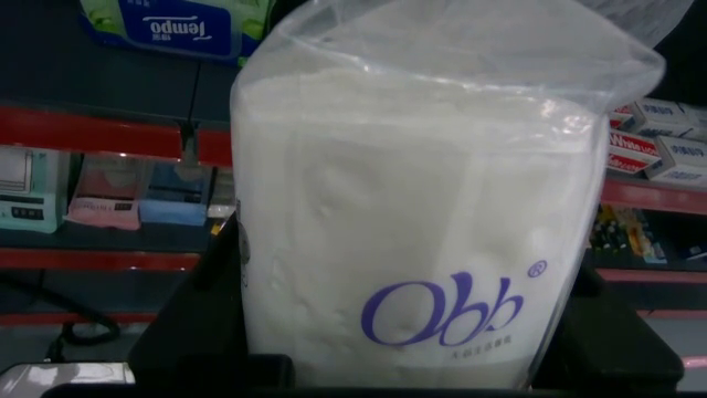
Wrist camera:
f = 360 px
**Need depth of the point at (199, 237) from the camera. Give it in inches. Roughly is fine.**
28 inches

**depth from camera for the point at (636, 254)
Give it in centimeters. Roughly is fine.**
98 centimeters

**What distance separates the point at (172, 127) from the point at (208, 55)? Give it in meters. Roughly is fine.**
0.09 meters

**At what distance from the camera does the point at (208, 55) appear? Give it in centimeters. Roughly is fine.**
38 centimeters

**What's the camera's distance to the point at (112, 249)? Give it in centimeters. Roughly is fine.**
67 centimeters

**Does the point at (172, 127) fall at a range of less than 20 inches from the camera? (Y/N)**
Y

